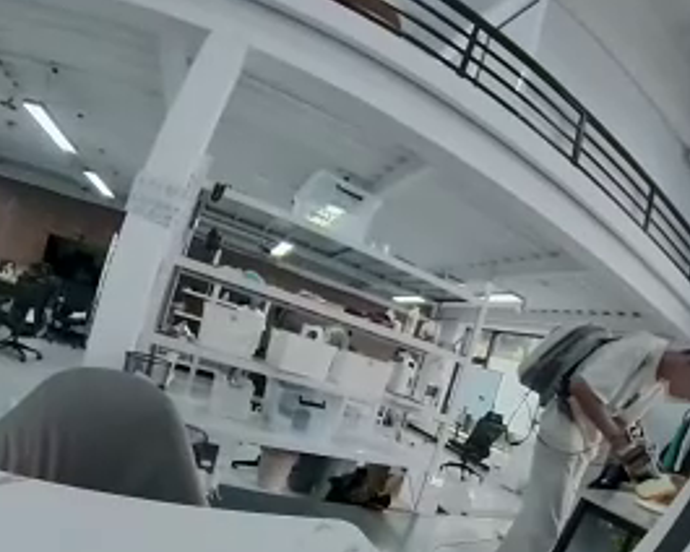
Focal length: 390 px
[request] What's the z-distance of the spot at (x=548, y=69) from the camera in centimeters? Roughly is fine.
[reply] 338 cm.
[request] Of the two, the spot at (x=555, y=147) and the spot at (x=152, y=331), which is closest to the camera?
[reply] The spot at (x=152, y=331).
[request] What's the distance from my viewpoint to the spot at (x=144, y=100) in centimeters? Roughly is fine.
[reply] 348 cm.
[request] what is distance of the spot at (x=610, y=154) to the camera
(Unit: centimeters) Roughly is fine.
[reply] 342 cm.
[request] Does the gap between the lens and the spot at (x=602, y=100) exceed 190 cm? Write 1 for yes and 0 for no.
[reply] 1
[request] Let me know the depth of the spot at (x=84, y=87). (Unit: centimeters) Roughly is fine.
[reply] 338 cm.
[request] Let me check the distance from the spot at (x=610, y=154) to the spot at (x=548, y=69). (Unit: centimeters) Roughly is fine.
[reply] 101 cm.
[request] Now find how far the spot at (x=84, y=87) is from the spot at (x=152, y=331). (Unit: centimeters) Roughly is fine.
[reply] 292 cm.
